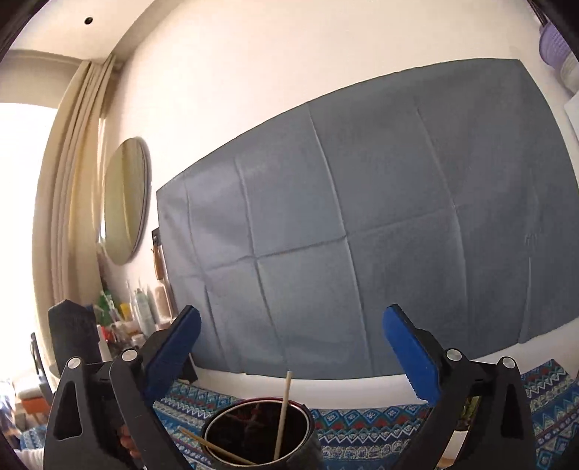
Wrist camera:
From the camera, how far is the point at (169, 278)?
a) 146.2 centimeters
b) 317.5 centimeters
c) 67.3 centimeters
c
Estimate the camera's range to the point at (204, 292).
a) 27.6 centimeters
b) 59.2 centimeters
b
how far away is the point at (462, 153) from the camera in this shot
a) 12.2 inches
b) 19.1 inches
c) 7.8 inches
a
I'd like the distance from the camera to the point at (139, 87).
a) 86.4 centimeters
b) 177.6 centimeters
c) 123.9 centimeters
a
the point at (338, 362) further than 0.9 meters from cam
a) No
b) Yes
a
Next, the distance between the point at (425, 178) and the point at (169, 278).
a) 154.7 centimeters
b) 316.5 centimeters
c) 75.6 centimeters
c
